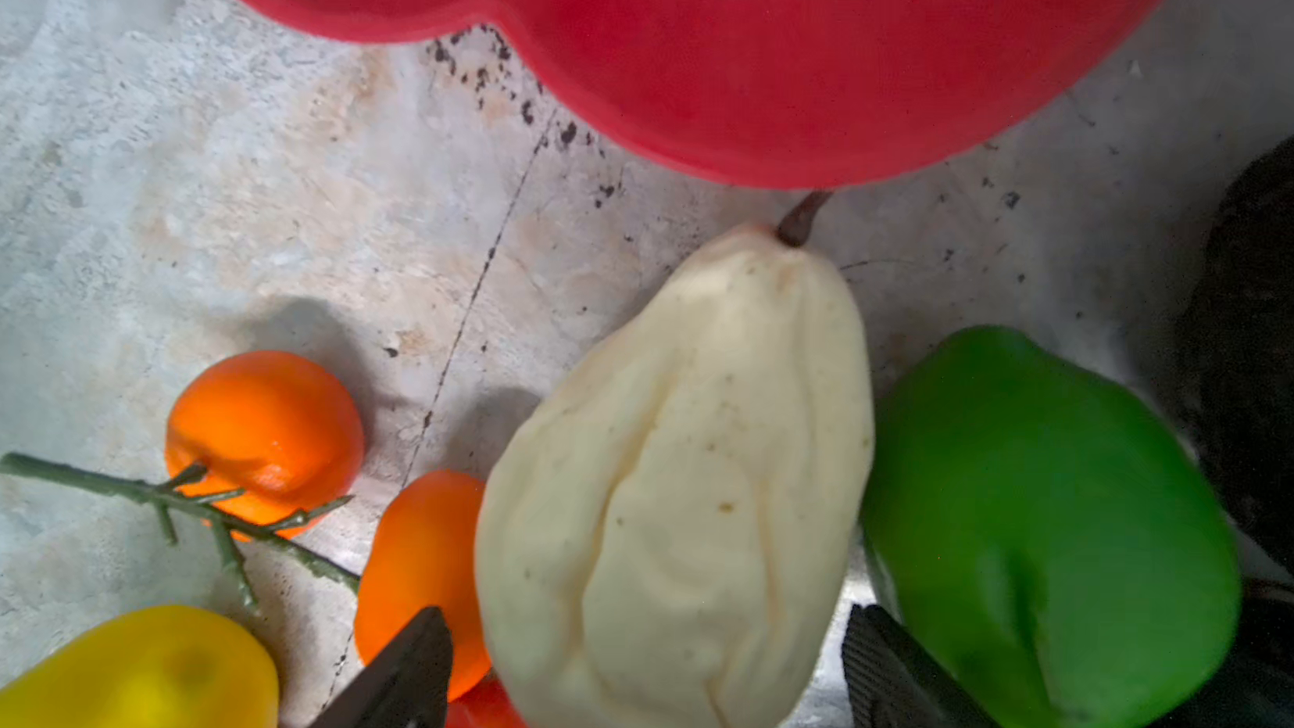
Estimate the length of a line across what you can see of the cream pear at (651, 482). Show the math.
Physical size: about 5.3 cm
Endpoints: (535, 410), (838, 599)
Apparent size = sqrt((838 - 535)^2 + (599 - 410)^2) = 357 px
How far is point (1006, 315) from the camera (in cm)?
11.2
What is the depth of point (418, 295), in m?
0.135
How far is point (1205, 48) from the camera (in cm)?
10.1
